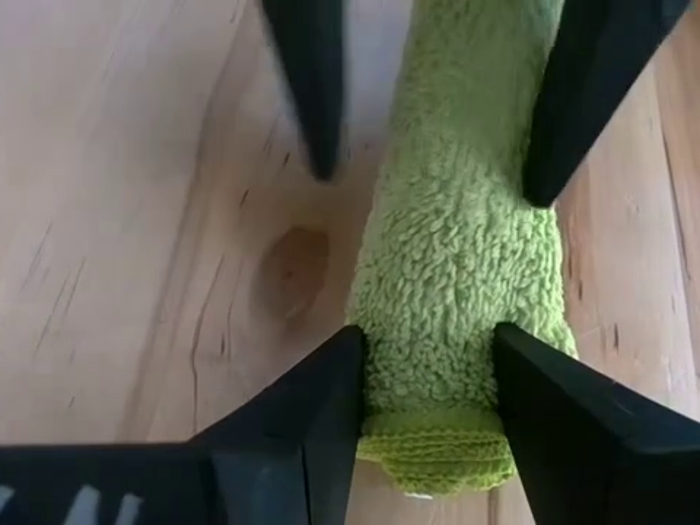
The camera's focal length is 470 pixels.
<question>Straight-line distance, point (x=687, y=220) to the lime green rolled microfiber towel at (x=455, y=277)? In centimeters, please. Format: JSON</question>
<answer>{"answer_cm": 7.1}</answer>
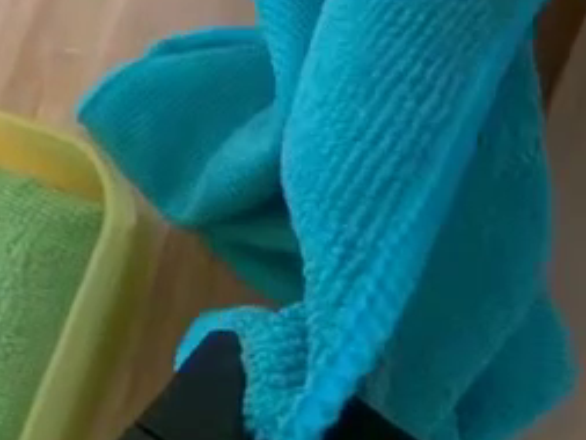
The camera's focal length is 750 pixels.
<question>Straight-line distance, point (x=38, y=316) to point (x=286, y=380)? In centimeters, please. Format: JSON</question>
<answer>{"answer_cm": 11.3}</answer>
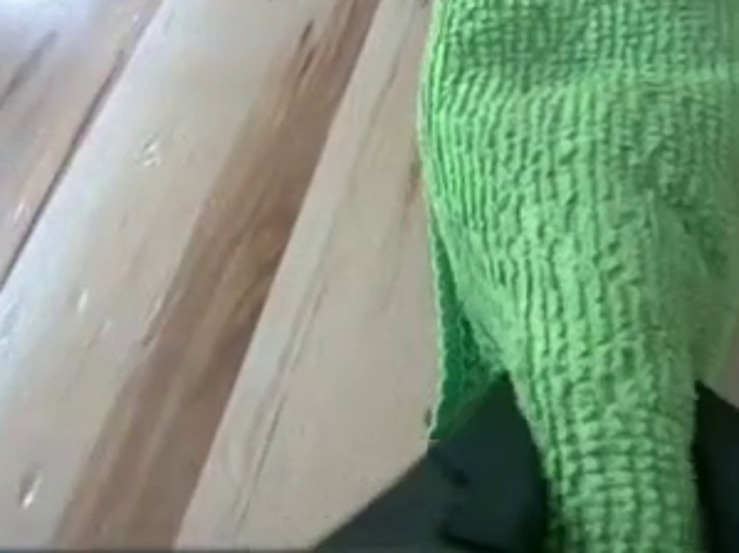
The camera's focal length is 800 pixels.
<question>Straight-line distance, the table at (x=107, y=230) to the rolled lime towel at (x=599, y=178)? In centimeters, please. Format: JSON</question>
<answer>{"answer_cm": 10.1}</answer>
